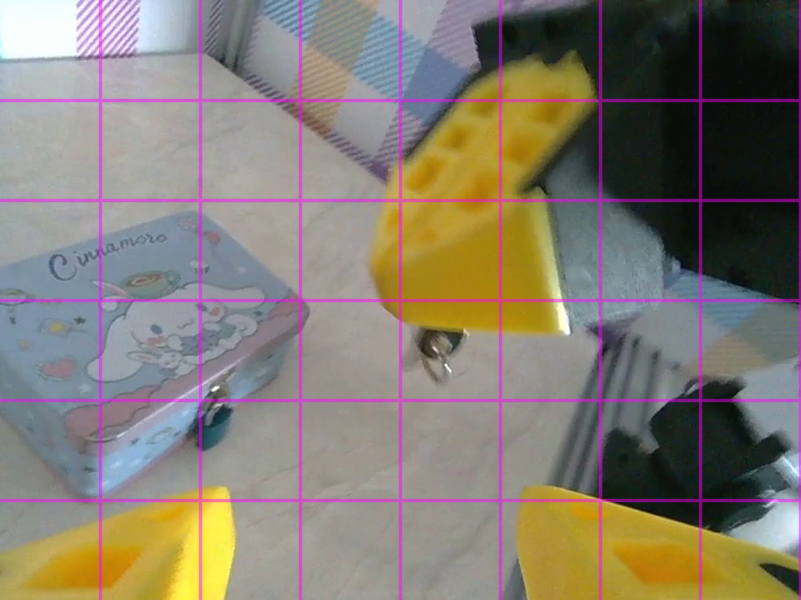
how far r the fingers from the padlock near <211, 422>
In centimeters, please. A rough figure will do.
approx. 26 centimeters
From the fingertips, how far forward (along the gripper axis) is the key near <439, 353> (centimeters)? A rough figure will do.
approx. 5 centimeters
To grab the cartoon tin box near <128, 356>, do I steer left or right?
left
